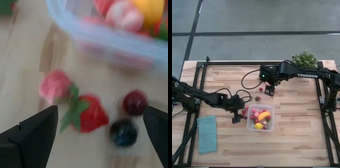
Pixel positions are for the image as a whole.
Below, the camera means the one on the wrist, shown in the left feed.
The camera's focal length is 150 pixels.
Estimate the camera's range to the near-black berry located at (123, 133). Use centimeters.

12.0 cm

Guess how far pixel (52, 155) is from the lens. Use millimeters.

129 mm

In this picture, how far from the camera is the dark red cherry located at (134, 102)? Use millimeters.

129 mm

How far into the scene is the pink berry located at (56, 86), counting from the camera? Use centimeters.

12.5 cm

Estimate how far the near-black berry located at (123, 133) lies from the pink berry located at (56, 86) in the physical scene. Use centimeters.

6.5 cm

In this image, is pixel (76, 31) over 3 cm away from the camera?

yes

